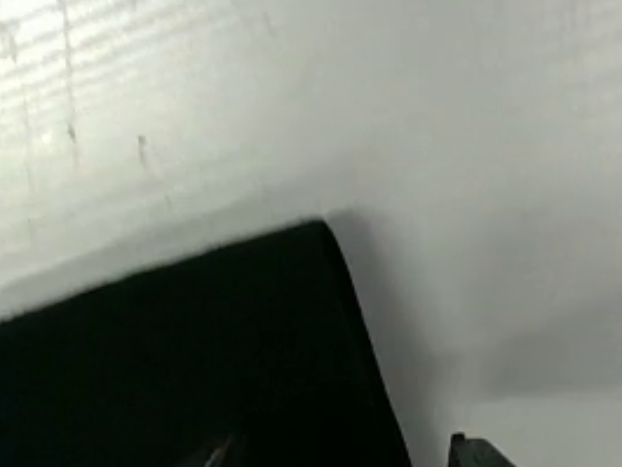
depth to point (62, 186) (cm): 17
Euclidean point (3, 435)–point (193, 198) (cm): 6
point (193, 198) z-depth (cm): 16
